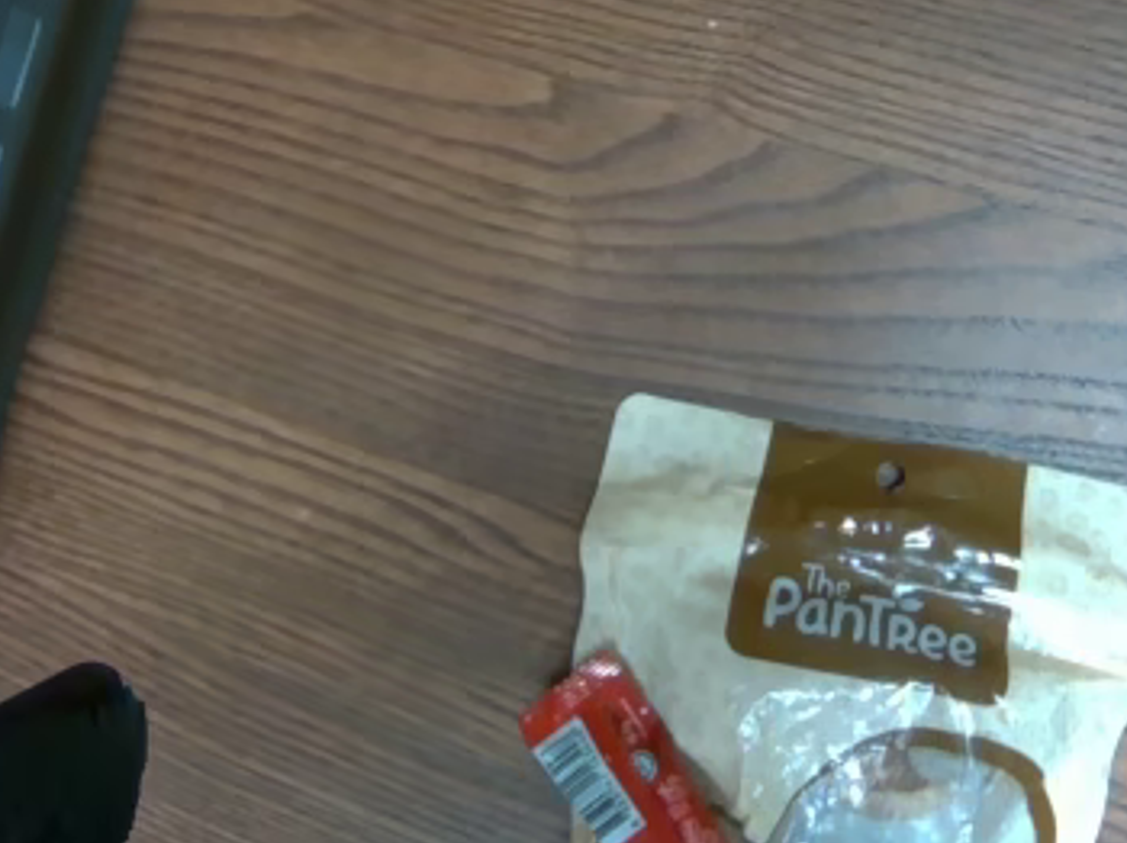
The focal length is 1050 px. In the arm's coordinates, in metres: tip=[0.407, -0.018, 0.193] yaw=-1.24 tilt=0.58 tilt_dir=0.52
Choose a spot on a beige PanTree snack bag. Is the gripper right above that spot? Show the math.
Beige PanTree snack bag: pixel (883, 609)
Going straight down, the gripper lands at: (760, 562)
Offset right in the picture ~ 0.032 m
Offset up in the picture ~ -0.011 m
Picture right, in the arm's axes = (cos(yaw), sin(yaw)) = (cos(-1.24), sin(-1.24)) = (0.325, -0.946)
Picture up, in the arm's axes = (-sin(yaw), cos(yaw)) = (0.946, 0.325)
Move = offset right * picture right + offset up * picture up = 0.032 * (0.325, -0.946) + (-0.011) * (0.946, 0.325) = (0.000, -0.034) m
New position = tip + move = (0.407, -0.018) + (0.000, -0.034) = (0.407, -0.052) m
Length of the move = sqrt(0.000**2 + (-0.034)**2) = 0.034 m
Lined up (within 0.02 m)? 0.034 >= 0.02, so no
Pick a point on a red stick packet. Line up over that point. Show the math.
Red stick packet: pixel (597, 738)
Going straight down, the gripper lands at: (760, 562)
Offset right in the picture ~ -0.043 m
Offset up in the picture ~ -0.046 m
Picture right, in the arm's axes = (cos(yaw), sin(yaw)) = (cos(-1.24), sin(-1.24)) = (0.325, -0.946)
Picture up, in the arm's axes = (-sin(yaw), cos(yaw)) = (0.946, 0.325)
Move = offset right * picture right + offset up * picture up = -0.043 * (0.325, -0.946) + (-0.046) * (0.946, 0.325) = (-0.057, 0.026) m
New position = tip + move = (0.407, -0.018) + (-0.057, 0.026) = (0.350, 0.008) m
Length of the move = sqrt((-0.057)**2 + 0.026**2) = 0.063 m
Lined up to begin with (within 0.02 m)? 0.063 >= 0.02, so no
